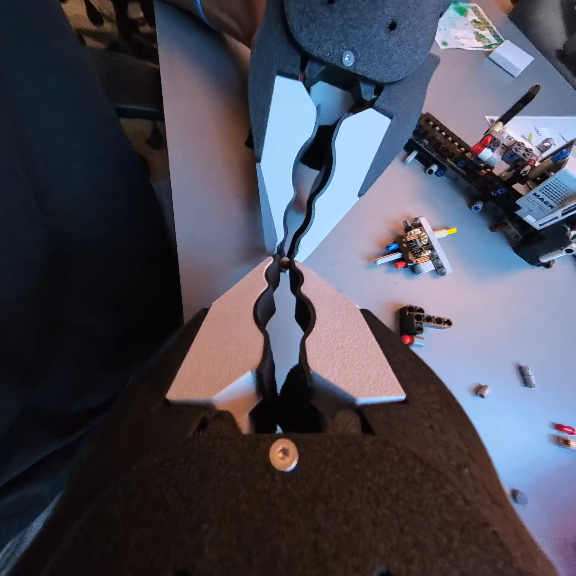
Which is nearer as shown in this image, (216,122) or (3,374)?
(3,374)

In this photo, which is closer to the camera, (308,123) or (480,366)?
(308,123)

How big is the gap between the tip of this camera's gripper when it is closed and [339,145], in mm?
72

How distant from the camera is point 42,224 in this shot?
0.15 metres

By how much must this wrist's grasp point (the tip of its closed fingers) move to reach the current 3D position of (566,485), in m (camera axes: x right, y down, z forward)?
(0.192, 0.151, 0.013)

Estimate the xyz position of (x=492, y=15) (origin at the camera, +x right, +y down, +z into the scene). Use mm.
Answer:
(330, -439, 390)

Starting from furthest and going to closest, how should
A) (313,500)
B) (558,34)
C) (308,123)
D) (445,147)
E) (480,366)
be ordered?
(558,34) → (445,147) → (480,366) → (308,123) → (313,500)

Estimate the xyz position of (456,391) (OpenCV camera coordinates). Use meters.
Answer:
(0.121, 0.075, 0.173)

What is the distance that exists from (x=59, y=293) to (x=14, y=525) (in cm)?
16.5

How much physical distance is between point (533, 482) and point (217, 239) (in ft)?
0.90

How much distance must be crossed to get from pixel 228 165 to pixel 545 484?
32.5 cm

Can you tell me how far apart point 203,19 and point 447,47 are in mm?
322

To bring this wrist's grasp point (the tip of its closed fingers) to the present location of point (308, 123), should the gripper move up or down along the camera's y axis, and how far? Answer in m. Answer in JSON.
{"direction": "up", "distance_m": 0.071}

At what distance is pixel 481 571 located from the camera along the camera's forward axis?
36 mm

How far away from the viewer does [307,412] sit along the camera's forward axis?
0.14 m

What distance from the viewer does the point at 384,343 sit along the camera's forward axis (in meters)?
0.08

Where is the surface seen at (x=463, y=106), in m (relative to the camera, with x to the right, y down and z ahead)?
(0.211, -0.219, 0.292)

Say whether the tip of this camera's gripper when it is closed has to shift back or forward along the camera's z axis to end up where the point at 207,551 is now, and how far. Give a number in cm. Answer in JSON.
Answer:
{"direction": "back", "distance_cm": 11.4}

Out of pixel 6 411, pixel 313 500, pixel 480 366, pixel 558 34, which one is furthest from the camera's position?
pixel 558 34

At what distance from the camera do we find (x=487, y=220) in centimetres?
23.6

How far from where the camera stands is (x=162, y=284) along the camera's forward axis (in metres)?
0.25

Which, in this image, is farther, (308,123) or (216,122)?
(216,122)

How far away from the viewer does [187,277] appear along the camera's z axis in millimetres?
163

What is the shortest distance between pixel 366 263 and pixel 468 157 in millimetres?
155

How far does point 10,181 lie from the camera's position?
13.7cm

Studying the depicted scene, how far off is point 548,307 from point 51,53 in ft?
1.38

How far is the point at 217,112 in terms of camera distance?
0.21 m
